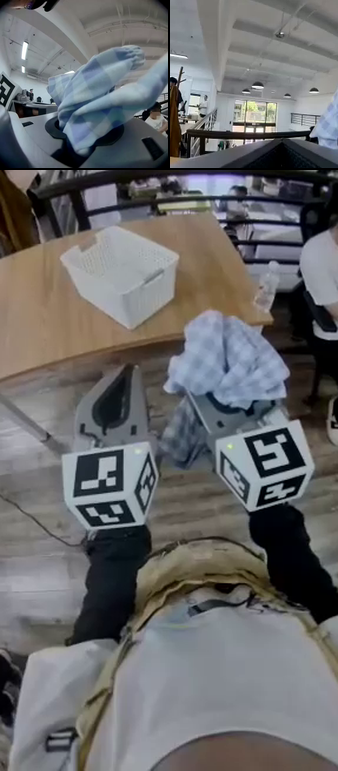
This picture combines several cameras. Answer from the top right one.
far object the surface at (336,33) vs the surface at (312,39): the surface at (312,39)
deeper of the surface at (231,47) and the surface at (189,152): the surface at (231,47)
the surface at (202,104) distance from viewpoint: 5.6 metres
